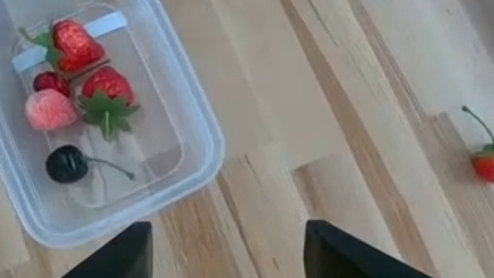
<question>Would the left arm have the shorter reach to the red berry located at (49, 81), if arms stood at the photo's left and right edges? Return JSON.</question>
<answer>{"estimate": "yes"}</answer>
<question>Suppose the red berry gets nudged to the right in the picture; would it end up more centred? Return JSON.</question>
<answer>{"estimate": "yes"}</answer>
